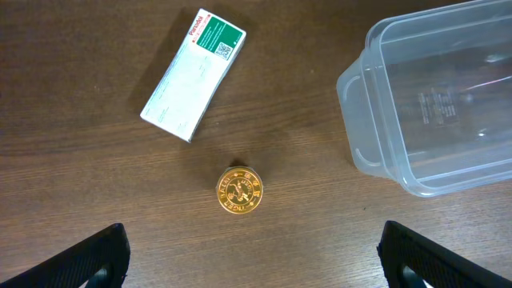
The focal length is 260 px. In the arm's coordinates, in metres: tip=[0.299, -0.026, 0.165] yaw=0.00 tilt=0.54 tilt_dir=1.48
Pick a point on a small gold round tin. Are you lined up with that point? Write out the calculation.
Small gold round tin: at (239, 190)
Where the gripper would land: (247, 197)
Gap right in the image ≈ -0.007 m
Gap up in the image ≈ 0.005 m
Image right, in the arm's axes = (cos(yaw), sin(yaw)) = (cos(0.00), sin(0.00)) = (1.000, 0.000)
Image up, in the arm's axes = (-sin(yaw), cos(yaw)) = (0.000, 1.000)
Move = gap right × image right + gap up × image up = -0.007 × (1.000, 0.000) + 0.005 × (0.000, 1.000) = (-0.007, 0.005) m
New position = tip + move = (0.299, -0.026) + (-0.007, 0.005) = (0.292, -0.021) m
Length of the move = √((-0.007)² + 0.005²) = 0.009 m
Lined up (within 0.02 m)? 0.009 < 0.02, so yes
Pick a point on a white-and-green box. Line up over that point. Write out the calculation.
White-and-green box: at (194, 74)
Where the gripper would land: (247, 197)
Gap right in the image ≈ -0.051 m
Gap up in the image ≈ 0.112 m
Image right, in the arm's axes = (cos(yaw), sin(yaw)) = (cos(0.00), sin(0.00)) = (1.000, 0.000)
Image up, in the arm's axes = (-sin(yaw), cos(yaw)) = (0.000, 1.000)
Move = gap right × image right + gap up × image up = -0.051 × (1.000, 0.000) + 0.112 × (0.000, 1.000) = (-0.051, 0.112) m
New position = tip + move = (0.299, -0.026) + (-0.051, 0.112) = (0.248, 0.086) m
Length of the move = √((-0.051)² + 0.112²) = 0.123 m
Lined up already (within 0.02 m)? 0.123 ≥ 0.02, so no
